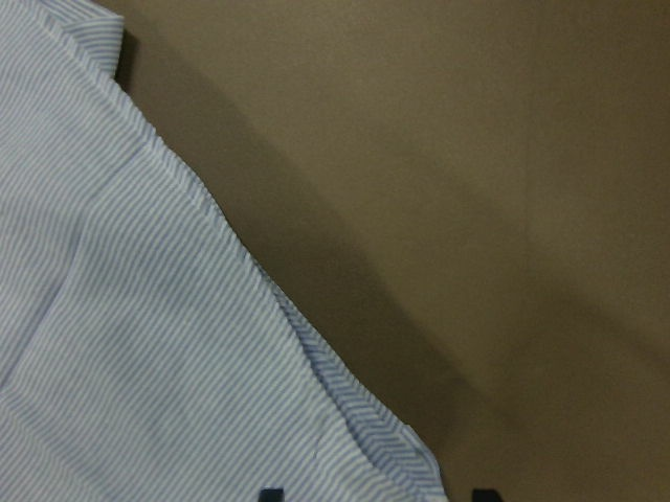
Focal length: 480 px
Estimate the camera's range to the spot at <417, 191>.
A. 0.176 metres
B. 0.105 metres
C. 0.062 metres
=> A
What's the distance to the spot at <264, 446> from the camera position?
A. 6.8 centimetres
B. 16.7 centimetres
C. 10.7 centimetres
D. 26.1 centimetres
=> B
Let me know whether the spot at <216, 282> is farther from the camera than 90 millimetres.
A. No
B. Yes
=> B
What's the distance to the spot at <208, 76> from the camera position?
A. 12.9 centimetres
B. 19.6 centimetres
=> B
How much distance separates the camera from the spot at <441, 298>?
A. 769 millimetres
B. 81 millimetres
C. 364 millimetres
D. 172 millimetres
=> D
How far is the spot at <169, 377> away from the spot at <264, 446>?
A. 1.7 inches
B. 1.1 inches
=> A
